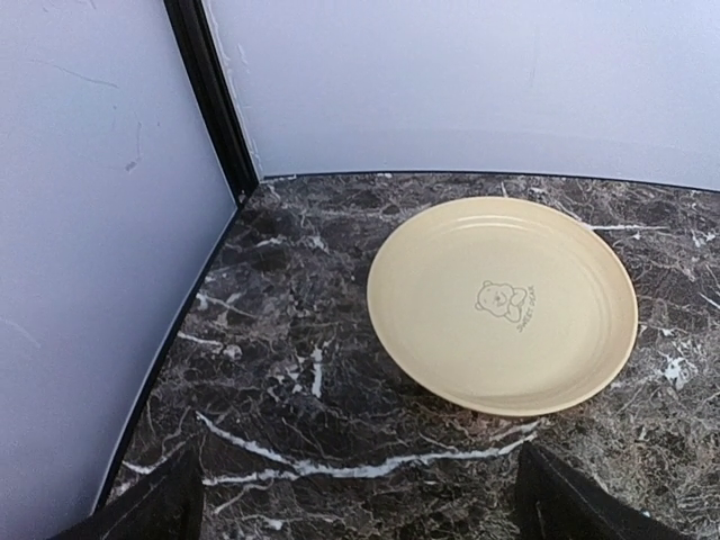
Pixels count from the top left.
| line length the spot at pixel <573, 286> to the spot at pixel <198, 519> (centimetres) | 28.6 |
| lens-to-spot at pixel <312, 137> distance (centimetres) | 44.2 |
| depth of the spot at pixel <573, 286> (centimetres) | 26.6 |
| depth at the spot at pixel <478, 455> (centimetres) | 20.4 |
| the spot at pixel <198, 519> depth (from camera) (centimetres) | 8.7 |
